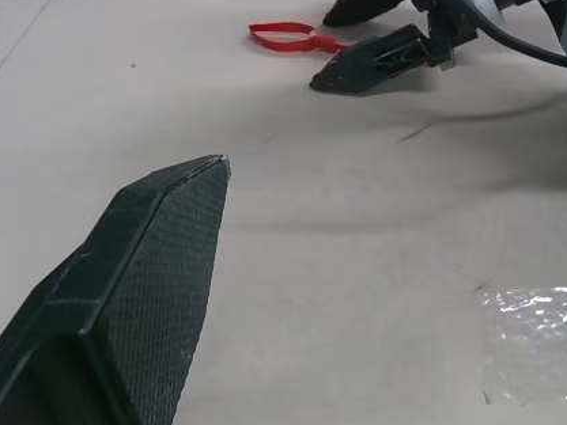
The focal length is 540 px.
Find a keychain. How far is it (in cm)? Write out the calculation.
Location: (287, 37)
Edge pixels: (250, 37), (332, 37)
Size in the image = 332 − 250 = 82 px
Real size ≈ 6.0 cm
Distance = focal length × real size / size in the image = 540 × 6.0 / 82 = 39.5 cm
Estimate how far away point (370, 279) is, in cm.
23.2
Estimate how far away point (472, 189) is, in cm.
26.5
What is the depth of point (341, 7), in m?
0.39
